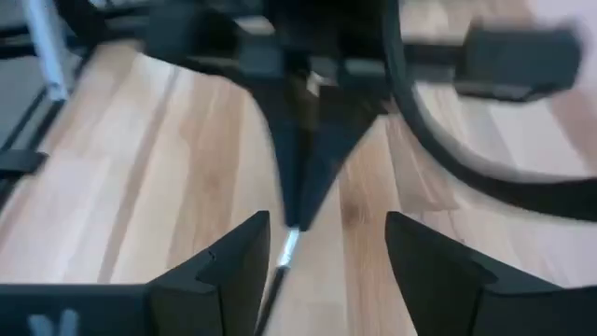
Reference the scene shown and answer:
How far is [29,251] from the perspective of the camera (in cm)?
25.3

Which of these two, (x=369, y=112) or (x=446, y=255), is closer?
(x=446, y=255)

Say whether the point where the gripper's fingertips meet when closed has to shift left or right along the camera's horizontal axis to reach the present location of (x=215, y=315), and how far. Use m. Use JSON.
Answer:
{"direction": "left", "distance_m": 0.026}

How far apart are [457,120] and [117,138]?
0.325 metres

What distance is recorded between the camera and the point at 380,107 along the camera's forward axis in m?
0.143

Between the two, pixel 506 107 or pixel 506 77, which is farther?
pixel 506 107

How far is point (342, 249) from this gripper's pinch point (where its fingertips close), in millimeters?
109

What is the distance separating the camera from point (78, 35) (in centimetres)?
39.2

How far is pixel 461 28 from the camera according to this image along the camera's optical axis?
31.3cm

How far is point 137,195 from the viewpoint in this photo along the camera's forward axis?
26.5 centimetres

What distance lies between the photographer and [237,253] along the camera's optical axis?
0.235ft

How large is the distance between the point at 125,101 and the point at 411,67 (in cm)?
33.4

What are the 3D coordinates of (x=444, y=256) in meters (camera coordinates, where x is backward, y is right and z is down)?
(-0.070, 0.034, 0.020)

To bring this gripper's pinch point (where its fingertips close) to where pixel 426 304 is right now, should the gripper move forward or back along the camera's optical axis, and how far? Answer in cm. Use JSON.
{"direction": "back", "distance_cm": 3.1}

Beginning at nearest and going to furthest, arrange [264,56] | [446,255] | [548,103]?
[446,255], [264,56], [548,103]

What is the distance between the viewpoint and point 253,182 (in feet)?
0.831

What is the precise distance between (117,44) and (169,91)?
155 millimetres

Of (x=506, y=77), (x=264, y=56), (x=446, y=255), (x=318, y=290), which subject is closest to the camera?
(x=446, y=255)

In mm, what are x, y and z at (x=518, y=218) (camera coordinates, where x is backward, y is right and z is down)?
(-201, 147, 33)

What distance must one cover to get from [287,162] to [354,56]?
57 mm

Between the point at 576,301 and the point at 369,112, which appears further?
the point at 369,112

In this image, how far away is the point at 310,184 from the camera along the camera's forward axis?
0.155 meters

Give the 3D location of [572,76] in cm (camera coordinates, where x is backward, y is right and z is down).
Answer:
(-9.4, 8.6, -2.9)

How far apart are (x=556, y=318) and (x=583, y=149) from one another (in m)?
0.247

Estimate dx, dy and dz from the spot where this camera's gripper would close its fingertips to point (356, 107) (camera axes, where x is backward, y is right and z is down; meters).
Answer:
(-0.032, 0.016, -0.047)

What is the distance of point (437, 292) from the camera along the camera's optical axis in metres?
0.073

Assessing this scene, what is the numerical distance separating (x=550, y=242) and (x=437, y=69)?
16.0 centimetres
